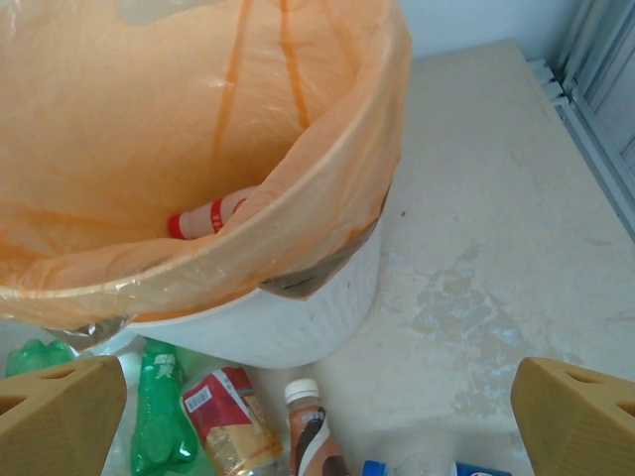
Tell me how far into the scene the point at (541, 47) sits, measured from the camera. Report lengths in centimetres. About 58.8 cm.
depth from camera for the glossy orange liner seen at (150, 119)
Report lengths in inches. The camera is 14.0 in from the glossy orange liner seen at (150, 119).
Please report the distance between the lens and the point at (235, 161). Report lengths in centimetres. 43.6 cm.
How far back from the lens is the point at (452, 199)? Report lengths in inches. 18.1 in from the camera.
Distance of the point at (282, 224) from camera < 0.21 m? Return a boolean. True
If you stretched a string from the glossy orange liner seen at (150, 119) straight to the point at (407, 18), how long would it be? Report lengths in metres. Looks like 0.377 m.
